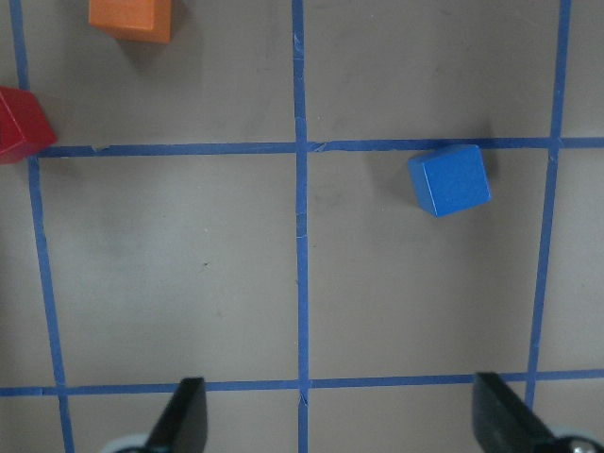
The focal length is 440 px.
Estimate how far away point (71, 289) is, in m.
0.424
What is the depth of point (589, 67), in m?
0.398
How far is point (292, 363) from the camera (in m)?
0.446
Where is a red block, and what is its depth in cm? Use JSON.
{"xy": [25, 132], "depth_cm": 35.2}
